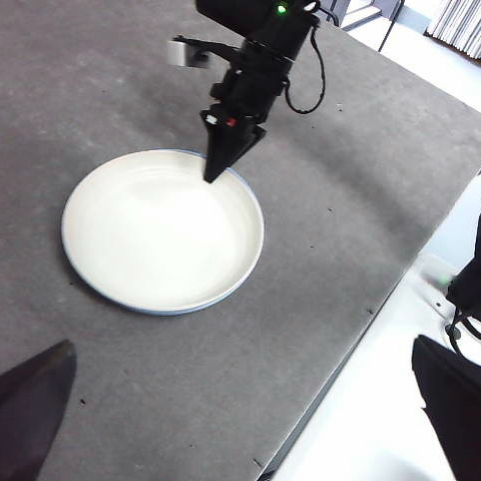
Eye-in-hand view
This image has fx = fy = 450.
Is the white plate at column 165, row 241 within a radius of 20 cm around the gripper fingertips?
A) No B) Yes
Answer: A)
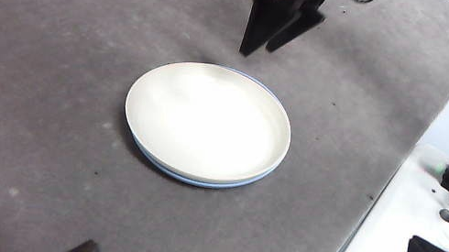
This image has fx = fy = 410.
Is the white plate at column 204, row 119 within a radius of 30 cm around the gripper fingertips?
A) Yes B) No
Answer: B)
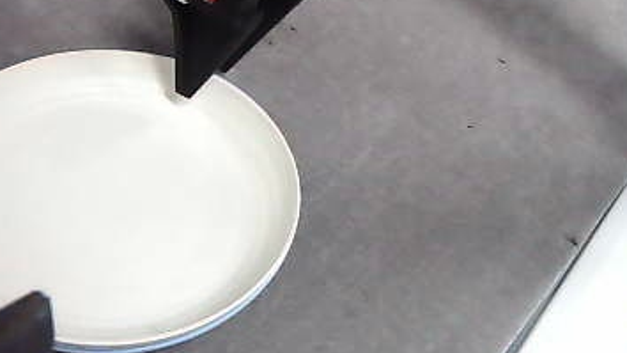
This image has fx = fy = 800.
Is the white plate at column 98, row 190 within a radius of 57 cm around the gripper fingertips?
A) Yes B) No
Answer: A)
